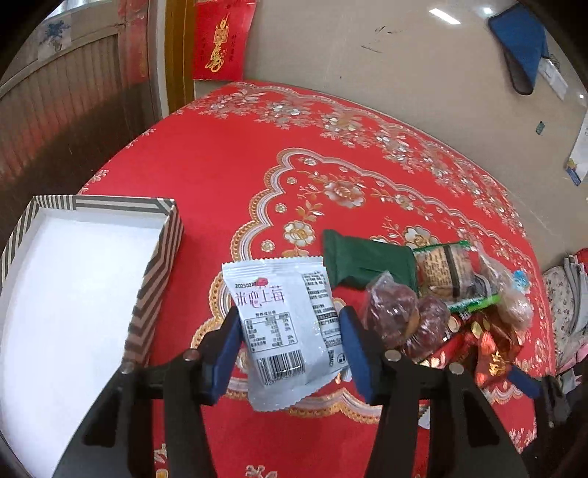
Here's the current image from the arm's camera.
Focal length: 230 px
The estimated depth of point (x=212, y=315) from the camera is 15 centimeters.
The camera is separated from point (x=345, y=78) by 42 centimeters.
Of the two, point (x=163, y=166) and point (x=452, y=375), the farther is point (x=163, y=166).
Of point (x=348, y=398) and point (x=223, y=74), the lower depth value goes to point (x=348, y=398).
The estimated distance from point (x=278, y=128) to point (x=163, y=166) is 18 centimeters.
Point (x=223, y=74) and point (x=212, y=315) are 59 centimeters apart.
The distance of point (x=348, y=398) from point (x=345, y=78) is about 61 centimeters.
